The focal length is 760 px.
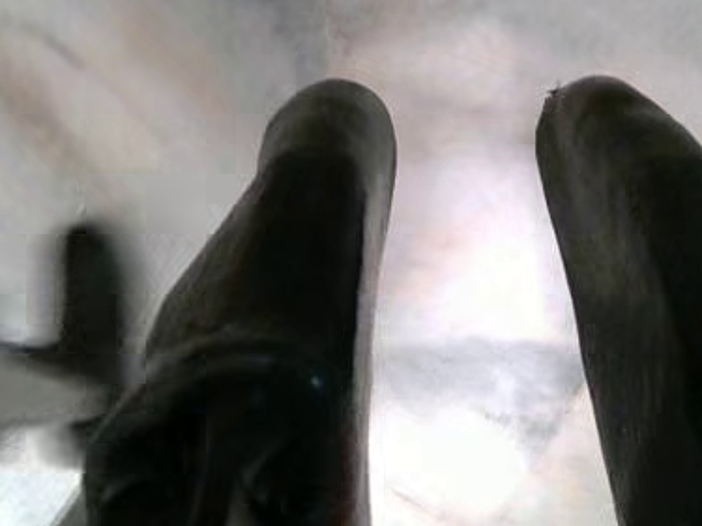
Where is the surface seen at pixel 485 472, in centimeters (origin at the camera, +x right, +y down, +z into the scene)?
(12.2, 18.7, 67.4)

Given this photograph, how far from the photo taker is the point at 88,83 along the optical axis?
63.5cm

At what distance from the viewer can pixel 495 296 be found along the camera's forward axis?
645mm

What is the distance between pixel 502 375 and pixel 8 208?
1.453 feet

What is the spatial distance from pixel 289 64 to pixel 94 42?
161 millimetres

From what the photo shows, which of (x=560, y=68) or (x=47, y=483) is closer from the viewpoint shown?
(x=560, y=68)

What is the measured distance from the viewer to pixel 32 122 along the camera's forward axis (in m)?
0.644

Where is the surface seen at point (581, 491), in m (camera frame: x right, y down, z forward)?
(0.208, 0.206, 0.669)

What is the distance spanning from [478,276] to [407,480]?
0.638 feet

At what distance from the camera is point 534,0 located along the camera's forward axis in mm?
595

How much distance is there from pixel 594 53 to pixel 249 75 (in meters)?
0.291

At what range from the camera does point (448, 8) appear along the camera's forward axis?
0.602 meters

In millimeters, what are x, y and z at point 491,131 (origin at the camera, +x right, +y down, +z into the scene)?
(119, -112, 618)

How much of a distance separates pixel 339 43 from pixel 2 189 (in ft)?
1.005

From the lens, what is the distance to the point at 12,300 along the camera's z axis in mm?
670

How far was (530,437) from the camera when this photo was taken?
2.180ft

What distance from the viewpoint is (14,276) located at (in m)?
0.666

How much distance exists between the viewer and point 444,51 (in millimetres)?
608

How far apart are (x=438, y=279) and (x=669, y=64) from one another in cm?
27.2
